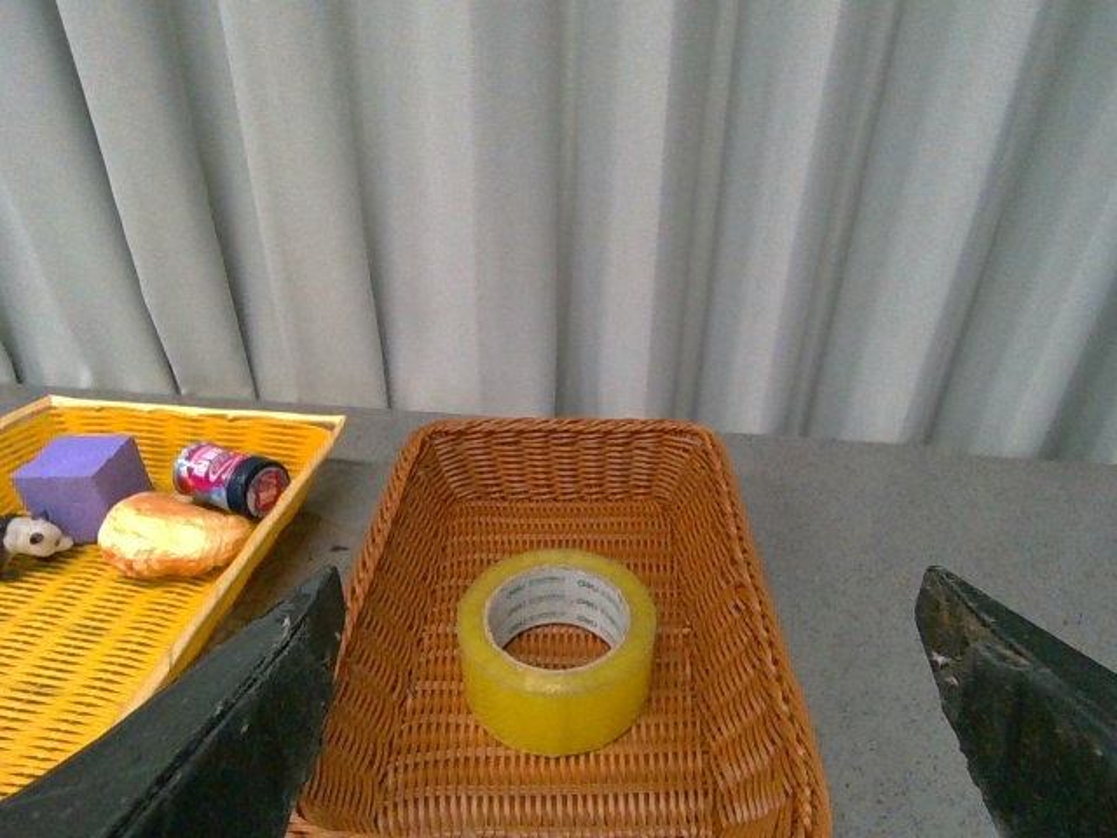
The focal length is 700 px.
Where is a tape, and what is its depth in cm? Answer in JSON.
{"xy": [541, 711], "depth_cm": 34.6}
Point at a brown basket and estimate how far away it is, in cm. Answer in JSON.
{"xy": [719, 758], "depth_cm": 35.8}
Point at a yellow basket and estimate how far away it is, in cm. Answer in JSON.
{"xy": [95, 638], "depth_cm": 43.8}
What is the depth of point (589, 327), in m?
0.668
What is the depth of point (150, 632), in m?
0.443
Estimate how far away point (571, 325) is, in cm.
67.2
